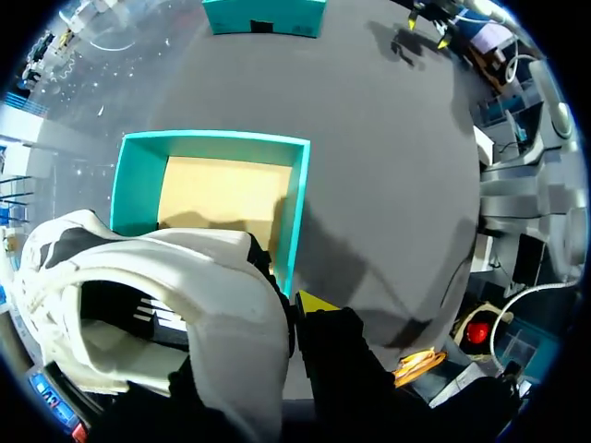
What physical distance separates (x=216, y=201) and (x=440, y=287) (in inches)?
24.18

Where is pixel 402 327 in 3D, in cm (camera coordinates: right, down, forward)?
(30.6, 28.8, 40.8)

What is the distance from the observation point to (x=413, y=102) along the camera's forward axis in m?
0.379

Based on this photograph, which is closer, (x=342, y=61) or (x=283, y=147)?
(x=283, y=147)

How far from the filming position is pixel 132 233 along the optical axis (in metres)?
0.275

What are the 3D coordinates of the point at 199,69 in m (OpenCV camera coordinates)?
(-0.223, -0.377, 0.339)

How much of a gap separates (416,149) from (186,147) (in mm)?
500

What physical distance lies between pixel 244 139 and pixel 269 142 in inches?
1.32

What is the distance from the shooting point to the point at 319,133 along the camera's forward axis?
36.9 centimetres

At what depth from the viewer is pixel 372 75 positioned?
36.9cm

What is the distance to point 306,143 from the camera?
23.3 cm

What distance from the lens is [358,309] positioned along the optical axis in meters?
0.395

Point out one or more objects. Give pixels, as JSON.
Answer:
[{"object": "white shoe", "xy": [186, 305]}]

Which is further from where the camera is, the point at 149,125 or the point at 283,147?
the point at 149,125

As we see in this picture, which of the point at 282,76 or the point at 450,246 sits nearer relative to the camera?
the point at 282,76

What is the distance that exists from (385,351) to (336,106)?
2.104 feet

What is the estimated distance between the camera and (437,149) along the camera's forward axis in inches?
15.34

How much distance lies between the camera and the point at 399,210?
0.389 meters
